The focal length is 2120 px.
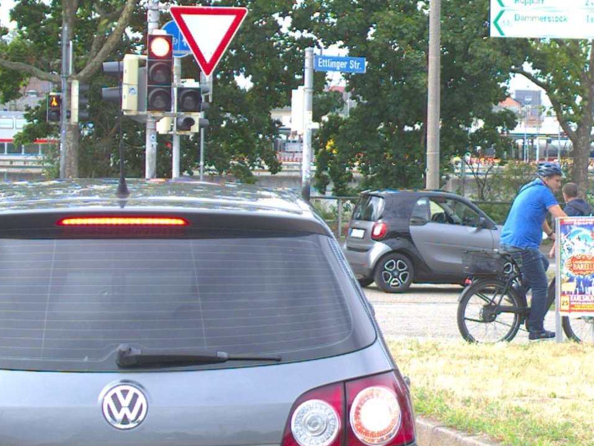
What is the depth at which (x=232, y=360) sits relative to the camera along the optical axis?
6.48m

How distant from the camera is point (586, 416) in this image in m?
12.9

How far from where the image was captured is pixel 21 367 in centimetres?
619

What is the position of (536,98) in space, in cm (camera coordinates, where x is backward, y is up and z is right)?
(-4917, 288, 557)

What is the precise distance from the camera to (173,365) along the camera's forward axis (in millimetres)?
6041

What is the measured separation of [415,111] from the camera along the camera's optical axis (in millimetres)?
46787

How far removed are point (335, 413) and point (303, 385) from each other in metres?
0.12

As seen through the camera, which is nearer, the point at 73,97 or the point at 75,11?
the point at 73,97

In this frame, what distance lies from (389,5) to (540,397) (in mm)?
32768

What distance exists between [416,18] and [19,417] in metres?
40.4

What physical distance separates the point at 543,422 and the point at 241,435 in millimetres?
7399

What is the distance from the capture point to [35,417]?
5376mm

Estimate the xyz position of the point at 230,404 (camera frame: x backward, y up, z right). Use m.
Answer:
(-5.50, -0.47, -0.17)

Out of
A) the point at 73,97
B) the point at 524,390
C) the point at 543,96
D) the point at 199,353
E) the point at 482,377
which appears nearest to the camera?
the point at 199,353

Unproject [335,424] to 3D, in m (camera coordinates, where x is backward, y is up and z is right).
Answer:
(-5.47, -0.52, 0.10)

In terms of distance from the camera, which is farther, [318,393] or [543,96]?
[543,96]

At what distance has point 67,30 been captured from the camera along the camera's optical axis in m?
47.8

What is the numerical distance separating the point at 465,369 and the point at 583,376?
3.06 feet

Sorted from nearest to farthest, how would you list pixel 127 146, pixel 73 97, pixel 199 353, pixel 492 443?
1. pixel 199 353
2. pixel 492 443
3. pixel 73 97
4. pixel 127 146

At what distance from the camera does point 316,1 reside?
44758 mm

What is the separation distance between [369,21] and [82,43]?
620 cm

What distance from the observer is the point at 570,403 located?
46.1 feet

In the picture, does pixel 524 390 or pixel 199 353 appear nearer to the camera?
pixel 199 353
